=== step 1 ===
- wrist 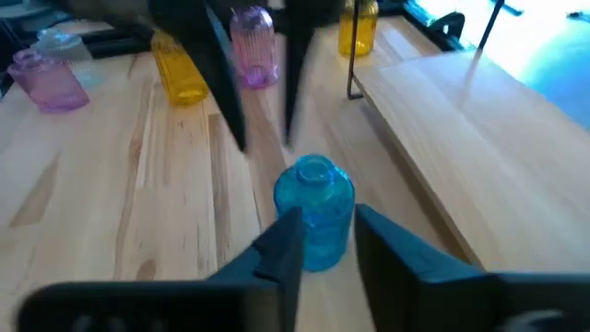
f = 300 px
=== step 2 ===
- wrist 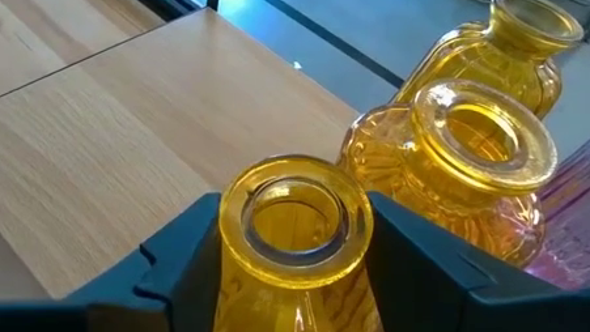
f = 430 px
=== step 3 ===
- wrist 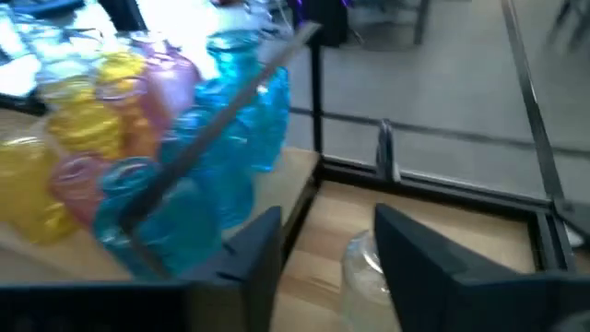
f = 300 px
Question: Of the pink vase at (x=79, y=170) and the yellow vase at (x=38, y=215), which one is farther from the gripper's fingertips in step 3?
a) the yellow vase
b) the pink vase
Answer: a

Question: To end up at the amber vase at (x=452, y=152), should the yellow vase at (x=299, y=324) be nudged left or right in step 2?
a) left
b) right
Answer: b

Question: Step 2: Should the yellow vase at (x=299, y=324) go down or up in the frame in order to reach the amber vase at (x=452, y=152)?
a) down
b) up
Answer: b

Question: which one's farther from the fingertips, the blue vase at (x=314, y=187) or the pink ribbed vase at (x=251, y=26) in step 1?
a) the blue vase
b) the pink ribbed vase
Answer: b

